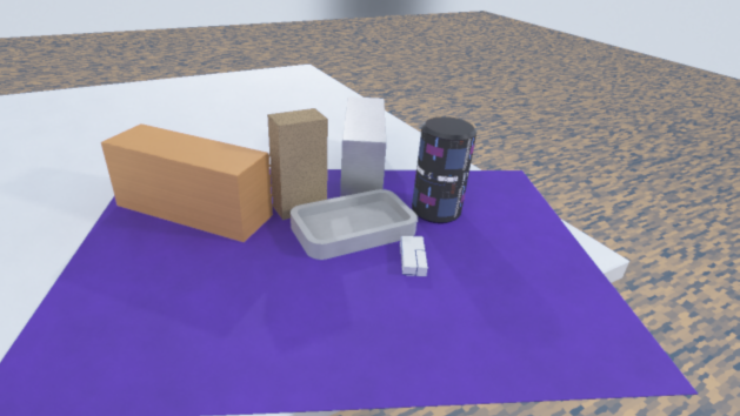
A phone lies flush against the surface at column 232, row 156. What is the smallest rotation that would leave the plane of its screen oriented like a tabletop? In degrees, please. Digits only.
0
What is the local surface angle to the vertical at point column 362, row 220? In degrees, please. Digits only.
90
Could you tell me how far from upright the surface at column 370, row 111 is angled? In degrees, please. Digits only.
90
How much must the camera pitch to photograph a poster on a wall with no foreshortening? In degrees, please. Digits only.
32
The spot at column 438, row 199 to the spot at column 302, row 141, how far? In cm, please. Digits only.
18
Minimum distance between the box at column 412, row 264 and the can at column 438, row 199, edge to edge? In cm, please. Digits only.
5
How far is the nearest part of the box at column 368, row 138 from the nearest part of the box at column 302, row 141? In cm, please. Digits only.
3
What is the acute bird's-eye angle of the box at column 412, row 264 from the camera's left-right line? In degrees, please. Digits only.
90
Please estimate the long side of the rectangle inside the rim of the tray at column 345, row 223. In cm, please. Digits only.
13
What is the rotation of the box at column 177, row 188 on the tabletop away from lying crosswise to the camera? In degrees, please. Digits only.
20
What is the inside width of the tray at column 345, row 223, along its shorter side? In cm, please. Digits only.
7
